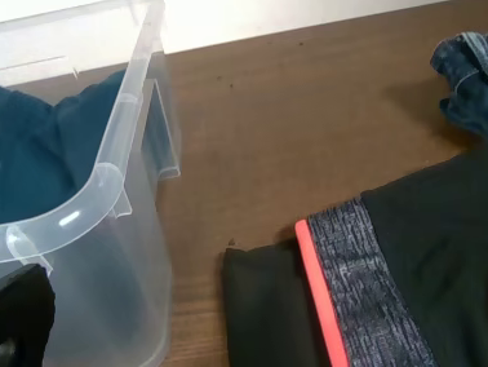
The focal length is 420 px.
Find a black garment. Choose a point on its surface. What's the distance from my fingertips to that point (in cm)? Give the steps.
Where the fingertips would meet: pixel (249, 287), depth ~ 9.5 cm
Black garment: pixel (273, 326), depth ~ 22.2 cm
Forward = object depth - fingertip depth = 22.2 - 9.5 = 12.7 cm
Right of the fingertips ~ 1.2 cm
Down from the fingertips ~ 6.8 cm
Total distance = sqrt(forward**2 + right**2 + down**2) = sqrt(12.7**2 + 1.2**2 + 6.8**2) = 14.5 cm
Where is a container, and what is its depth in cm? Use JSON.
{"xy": [52, 52], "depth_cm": 37.3}
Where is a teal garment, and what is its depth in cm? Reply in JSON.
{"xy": [12, 146], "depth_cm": 29.8}
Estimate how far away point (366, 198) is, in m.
0.258
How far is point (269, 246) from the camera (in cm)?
28.0
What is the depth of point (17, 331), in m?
0.077
